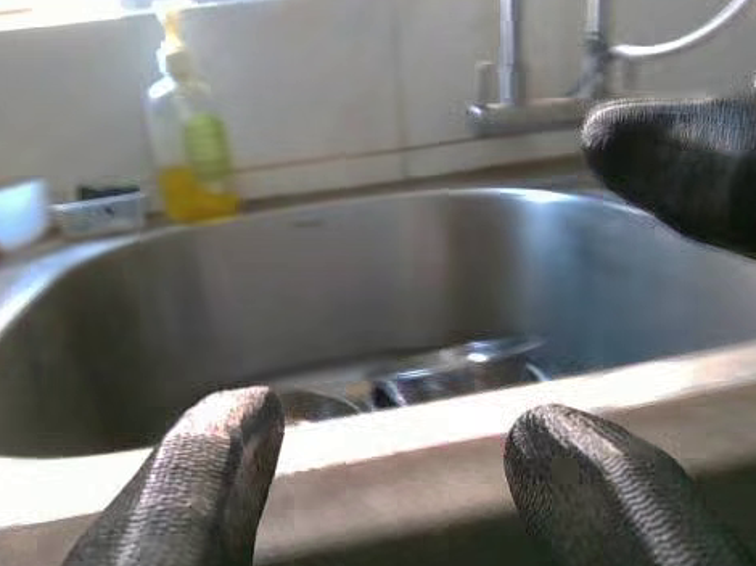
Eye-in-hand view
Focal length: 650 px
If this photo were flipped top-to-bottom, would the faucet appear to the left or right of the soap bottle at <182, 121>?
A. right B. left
A.
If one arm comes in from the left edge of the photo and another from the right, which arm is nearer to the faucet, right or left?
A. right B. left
A.
